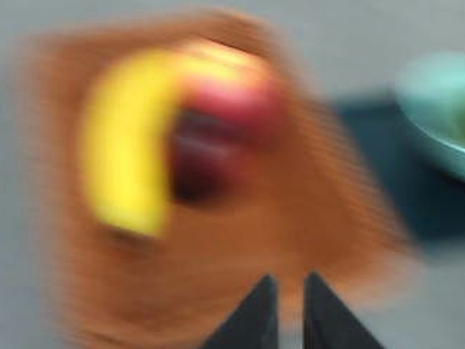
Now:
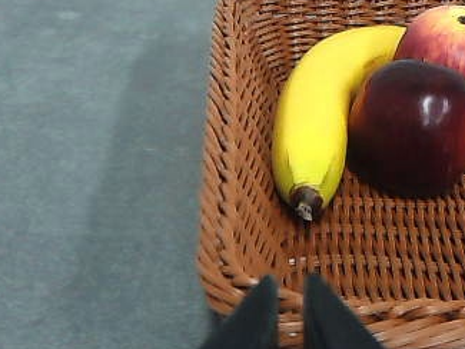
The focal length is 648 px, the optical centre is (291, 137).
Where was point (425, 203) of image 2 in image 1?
[223, 211]
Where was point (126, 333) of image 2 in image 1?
out of view
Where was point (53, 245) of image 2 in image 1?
out of view
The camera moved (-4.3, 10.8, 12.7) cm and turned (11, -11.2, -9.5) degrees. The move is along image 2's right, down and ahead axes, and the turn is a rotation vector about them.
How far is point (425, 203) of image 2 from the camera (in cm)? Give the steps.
In image 1: (223, 211)
Lens distortion: small
Corrected for the turn = (223, 211) rotated by (-11, 11.2, 9.5) degrees = (327, 339)
Shift in y = 339 - 203 = 136 px
Pixels from centre = 339 - 137 = 202 px
Depth = (focal length * move down - pixels from centre * move ahead) / shift = (648 * 10.8 - 202 * 12.7) / 136 = (6998.4 - 2565.4) / 136 = 4433 / 136 = 32.6 cm
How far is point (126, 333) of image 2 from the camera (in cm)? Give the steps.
In image 1: out of view, so can't triangulate
Depth by eye ≈ 26.5 cm
